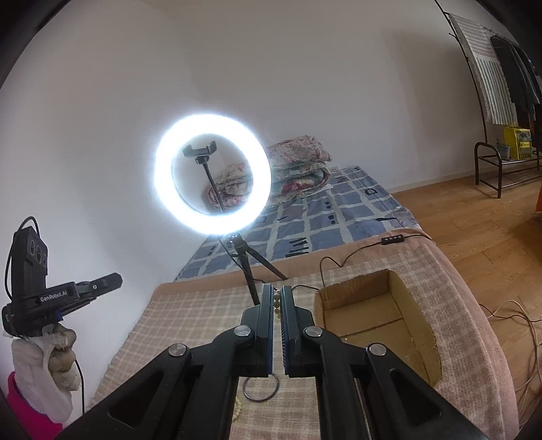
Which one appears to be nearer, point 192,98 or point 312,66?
point 312,66

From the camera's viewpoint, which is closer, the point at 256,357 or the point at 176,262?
the point at 256,357

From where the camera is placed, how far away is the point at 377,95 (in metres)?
1.184

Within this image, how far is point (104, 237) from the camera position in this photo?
1.867 feet

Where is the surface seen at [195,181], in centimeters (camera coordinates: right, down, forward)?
(-48.0, -33.2, 120.8)

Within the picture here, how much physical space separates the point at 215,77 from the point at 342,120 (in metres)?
1.086

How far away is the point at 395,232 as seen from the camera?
0.571m

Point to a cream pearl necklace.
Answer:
(277, 304)

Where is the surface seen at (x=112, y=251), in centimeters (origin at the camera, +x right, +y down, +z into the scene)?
(-58.1, 5.8, 59.5)

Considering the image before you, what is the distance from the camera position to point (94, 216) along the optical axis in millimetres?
533

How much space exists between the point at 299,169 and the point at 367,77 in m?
1.015

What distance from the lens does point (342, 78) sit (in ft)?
3.842

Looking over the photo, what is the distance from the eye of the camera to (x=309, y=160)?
104.8 cm

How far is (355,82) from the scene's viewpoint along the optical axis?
3.834 ft

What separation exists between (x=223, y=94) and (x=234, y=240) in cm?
148.1

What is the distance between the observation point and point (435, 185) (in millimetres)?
1362

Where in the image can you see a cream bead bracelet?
[238, 409]

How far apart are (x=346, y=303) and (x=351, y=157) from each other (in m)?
1.385

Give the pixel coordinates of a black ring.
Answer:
(261, 389)

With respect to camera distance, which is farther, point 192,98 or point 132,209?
point 192,98
